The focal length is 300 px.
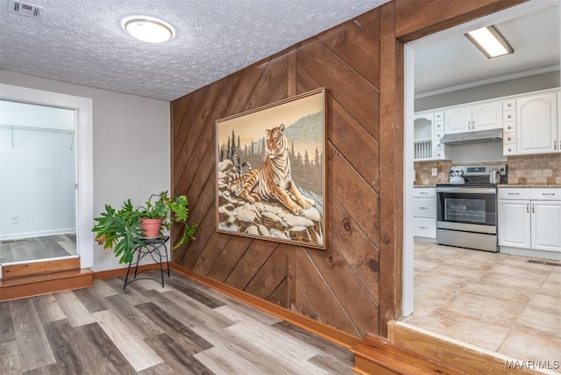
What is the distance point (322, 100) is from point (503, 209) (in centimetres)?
339

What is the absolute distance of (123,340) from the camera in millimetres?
2287

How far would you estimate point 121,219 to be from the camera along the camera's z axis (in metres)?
3.49

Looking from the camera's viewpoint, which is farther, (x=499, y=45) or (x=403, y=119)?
(x=499, y=45)

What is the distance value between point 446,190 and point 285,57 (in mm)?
3373

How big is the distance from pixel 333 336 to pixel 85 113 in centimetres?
382

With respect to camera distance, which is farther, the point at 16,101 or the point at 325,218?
the point at 16,101

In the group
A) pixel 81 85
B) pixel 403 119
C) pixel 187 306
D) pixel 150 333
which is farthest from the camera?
pixel 81 85

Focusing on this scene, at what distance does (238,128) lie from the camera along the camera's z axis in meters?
3.18

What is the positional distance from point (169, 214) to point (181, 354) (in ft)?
7.59

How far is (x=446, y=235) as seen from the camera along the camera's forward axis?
15.1 feet

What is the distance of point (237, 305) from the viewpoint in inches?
118

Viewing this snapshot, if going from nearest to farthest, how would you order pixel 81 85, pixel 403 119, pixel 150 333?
pixel 403 119 → pixel 150 333 → pixel 81 85

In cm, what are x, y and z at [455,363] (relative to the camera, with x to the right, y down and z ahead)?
(98, 98, 168)

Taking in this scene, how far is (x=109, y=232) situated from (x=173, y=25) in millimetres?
2384

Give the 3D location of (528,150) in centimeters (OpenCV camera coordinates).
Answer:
(335, -50, 404)

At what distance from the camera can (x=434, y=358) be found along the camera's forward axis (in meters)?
1.75

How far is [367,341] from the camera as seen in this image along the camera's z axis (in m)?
1.99

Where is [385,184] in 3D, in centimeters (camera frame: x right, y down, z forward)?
(70, -2, 198)

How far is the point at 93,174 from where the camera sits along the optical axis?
12.5 ft

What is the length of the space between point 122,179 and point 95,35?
2.08 m

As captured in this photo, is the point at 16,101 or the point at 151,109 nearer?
the point at 16,101

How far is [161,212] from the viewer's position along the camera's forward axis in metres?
3.61
